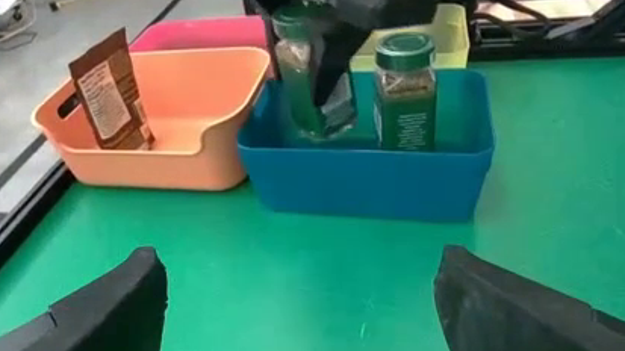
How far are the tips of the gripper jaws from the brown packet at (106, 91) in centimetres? 39.0 cm
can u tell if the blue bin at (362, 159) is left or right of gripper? Right
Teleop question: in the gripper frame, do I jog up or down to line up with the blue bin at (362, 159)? Down
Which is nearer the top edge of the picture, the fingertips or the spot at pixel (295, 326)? The fingertips
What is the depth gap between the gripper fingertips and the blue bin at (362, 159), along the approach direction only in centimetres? 24.7 cm
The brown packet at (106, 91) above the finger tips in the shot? Yes
